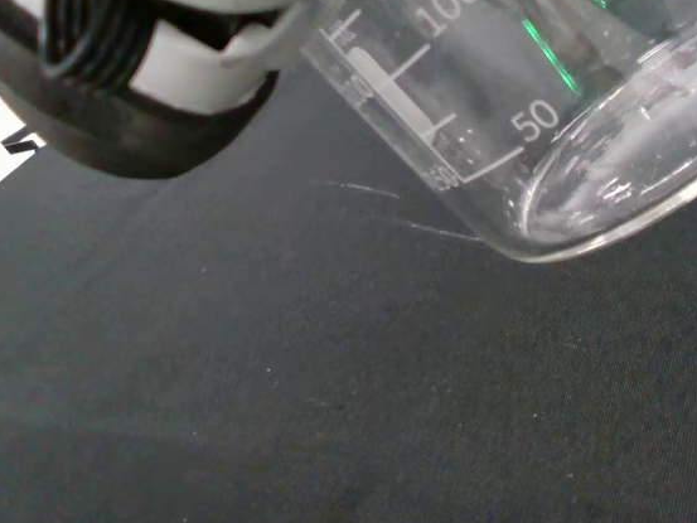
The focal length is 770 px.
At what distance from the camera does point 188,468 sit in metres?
0.241

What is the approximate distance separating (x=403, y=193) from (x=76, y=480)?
0.161 meters

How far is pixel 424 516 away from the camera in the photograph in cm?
18.7

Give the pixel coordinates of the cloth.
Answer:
[271,403]

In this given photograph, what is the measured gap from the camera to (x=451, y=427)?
0.205 meters

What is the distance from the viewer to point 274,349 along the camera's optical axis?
0.269m

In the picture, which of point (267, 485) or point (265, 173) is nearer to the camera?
point (267, 485)

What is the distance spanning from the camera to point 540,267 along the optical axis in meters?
0.240

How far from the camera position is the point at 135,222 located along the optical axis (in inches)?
16.63

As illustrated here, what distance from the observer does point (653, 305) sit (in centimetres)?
20.6

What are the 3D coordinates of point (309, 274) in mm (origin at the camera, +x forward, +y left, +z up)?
(299, 15, -5)

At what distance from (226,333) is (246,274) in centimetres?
3.7

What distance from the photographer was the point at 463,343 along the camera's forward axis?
229 millimetres

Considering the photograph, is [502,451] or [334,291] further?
[334,291]

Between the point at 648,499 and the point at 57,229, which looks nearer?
the point at 648,499

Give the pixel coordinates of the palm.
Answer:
[164,48]

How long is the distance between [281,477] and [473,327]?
7.1cm

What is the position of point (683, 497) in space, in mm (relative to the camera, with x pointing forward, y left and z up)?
(161, -70, -49)

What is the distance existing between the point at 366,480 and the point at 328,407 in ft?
0.112

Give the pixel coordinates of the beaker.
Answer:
(548, 112)
